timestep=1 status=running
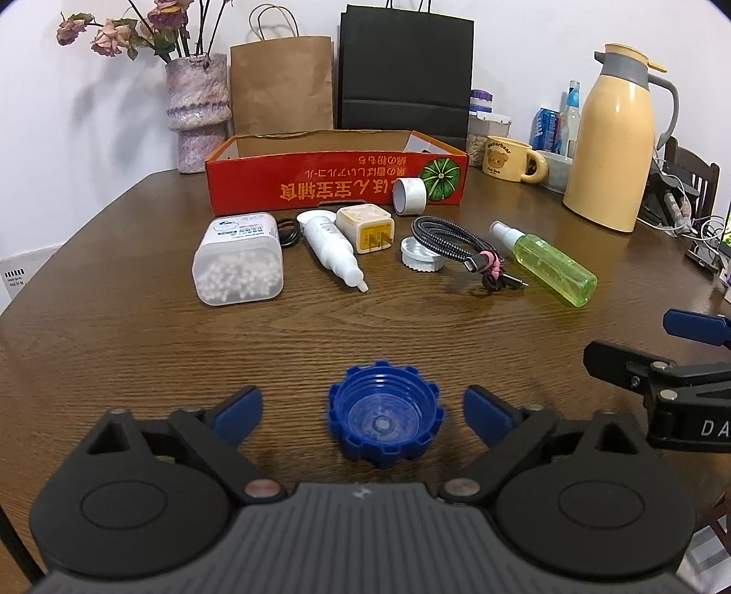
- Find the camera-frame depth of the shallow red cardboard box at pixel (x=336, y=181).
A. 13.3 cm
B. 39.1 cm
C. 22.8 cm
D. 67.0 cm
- B
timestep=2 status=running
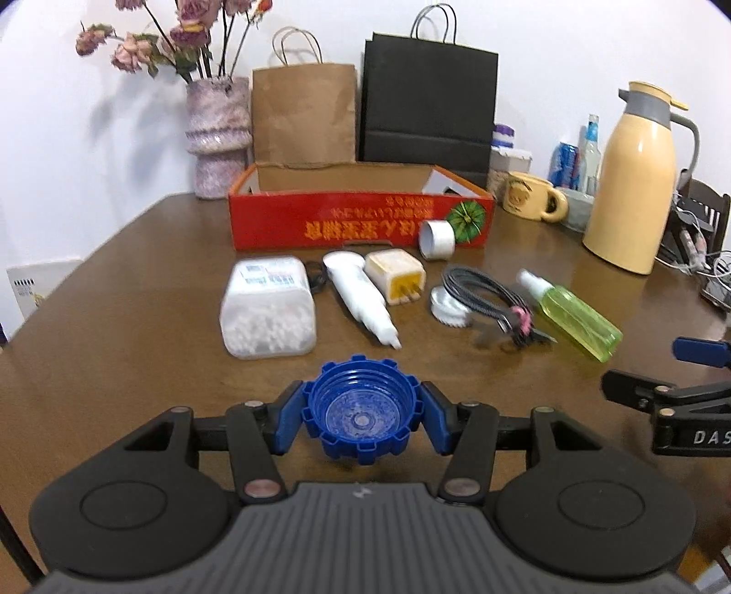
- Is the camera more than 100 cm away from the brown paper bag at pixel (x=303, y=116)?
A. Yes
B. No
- B
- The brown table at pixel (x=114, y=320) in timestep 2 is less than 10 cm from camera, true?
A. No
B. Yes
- A
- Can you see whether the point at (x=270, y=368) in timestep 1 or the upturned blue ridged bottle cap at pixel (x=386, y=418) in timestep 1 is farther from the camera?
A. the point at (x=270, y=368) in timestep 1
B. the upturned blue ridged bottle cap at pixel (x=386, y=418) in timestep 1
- A
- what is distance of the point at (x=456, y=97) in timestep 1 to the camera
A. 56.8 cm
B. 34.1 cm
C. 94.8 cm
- A
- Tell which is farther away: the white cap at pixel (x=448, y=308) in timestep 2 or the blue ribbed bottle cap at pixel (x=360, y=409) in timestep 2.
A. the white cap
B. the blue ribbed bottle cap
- A
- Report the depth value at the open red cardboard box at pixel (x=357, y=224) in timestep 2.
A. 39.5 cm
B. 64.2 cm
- A
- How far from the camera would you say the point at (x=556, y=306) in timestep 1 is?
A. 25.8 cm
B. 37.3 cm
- A
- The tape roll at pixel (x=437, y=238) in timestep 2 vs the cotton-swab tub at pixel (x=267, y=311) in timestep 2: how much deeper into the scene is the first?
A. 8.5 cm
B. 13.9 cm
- B
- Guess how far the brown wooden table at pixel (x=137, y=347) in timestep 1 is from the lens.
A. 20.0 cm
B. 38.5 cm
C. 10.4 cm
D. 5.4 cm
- A
